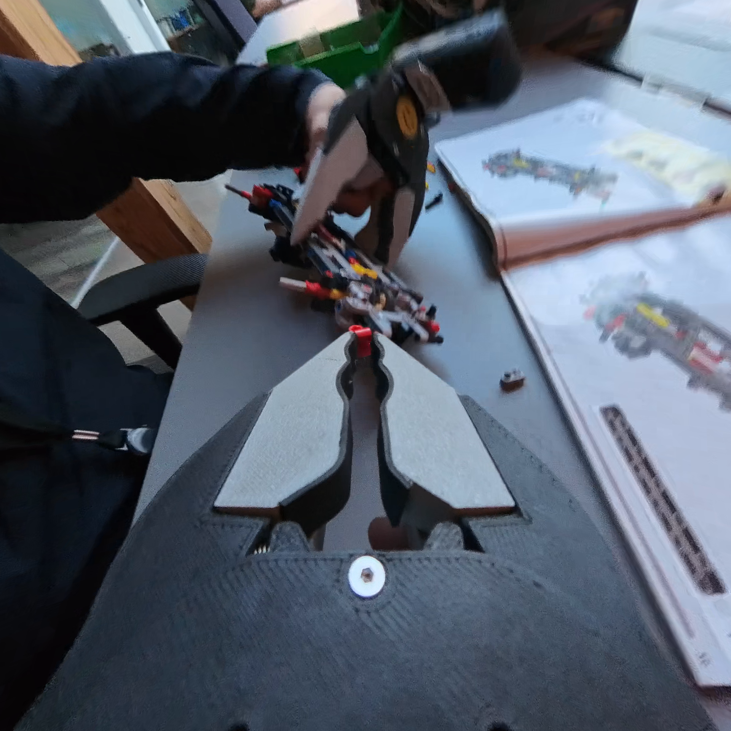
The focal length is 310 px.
Of point (587, 457) and point (200, 423), the one in front from the camera's view is point (587, 457).
Point (199, 60) is at a depth of 289 millimeters.
Point (144, 220) lies at roughly 910 millimeters from the camera.
A straight line from point (96, 377) to point (199, 60) would be 318 millimeters long.
Measured from the camera, point (80, 240) sits behind point (96, 377) by 2181 millimeters.
Relative to the camera, point (53, 559) sits at a depth of 213 millimeters.
The distance from point (53, 559) to point (144, 220) is 1000 millimeters.
